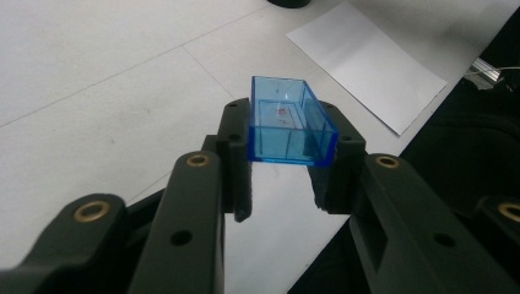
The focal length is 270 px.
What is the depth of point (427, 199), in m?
0.07
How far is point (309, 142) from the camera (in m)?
0.09
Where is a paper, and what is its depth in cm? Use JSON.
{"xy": [385, 79], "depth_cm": 26.9}
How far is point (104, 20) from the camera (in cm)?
23.0
